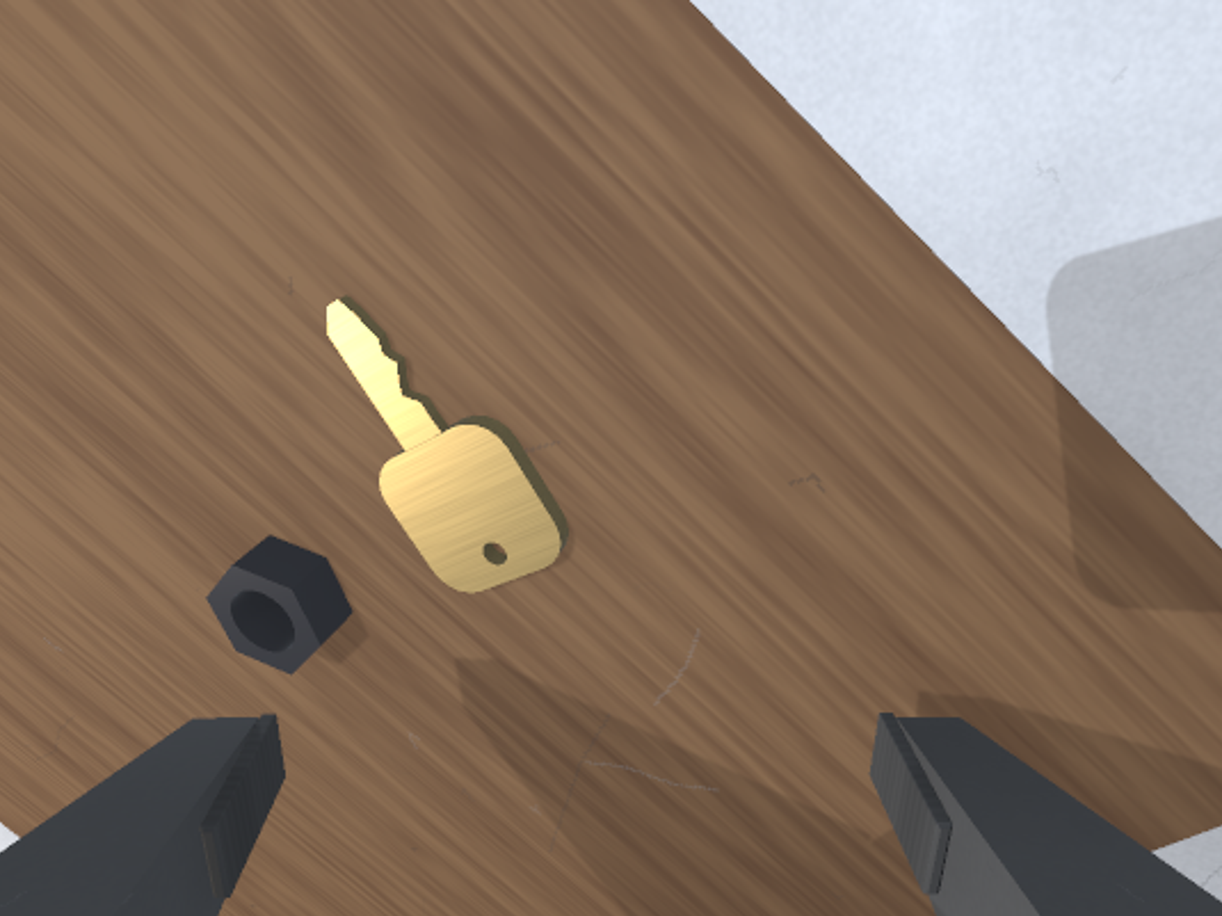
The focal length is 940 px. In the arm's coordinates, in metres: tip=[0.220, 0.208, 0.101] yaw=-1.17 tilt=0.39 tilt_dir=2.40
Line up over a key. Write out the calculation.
Key: at (451, 471)
Where the gripper would land: (644, 619)
Offset right in the picture ≈ -0.029 m
Offset up in the picture ≈ 0.021 m
Picture right, in the arm's axes = (cos(yaw), sin(yaw)) = (cos(-1.17), sin(-1.17)) = (0.390, -0.921)
Picture up, in the arm's axes = (-sin(yaw), cos(yaw)) = (0.921, 0.390)
Move = offset right × picture right + offset up × picture up = -0.029 × (0.390, -0.921) + 0.021 × (0.921, 0.390) = (0.008, 0.035) m
Target = tip + move = (0.220, 0.208) + (0.008, 0.035) = (0.228, 0.243) m
Distance to move = √(0.008² + 0.035²) = 0.036 m
Lined up to begin with (within 0.02 m)? 0.036 ≥ 0.02, so no
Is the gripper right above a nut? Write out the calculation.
Nut: at (295, 588)
Where the gripper would land: (644, 619)
Offset right in the picture ≈ -0.055 m
Offset up in the picture ≈ -0.003 m
Picture right, in the arm's axes = (cos(yaw), sin(yaw)) = (cos(-1.17), sin(-1.17)) = (0.390, -0.921)
Picture up, in the arm's axes = (-sin(yaw), cos(yaw)) = (0.921, 0.390)
Move = offset right × picture right + offset up × picture up = -0.055 × (0.390, -0.921) + (-0.003) × (0.921, 0.390) = (-0.024, 0.049) m
Target = tip + move = (0.220, 0.208) + (-0.024, 0.049) = (0.196, 0.257) m
Distance to move = √((-0.024)² + 0.049²) = 0.055 m
Lined up (within 0.02 m)? 0.055 ≥ 0.02, so no
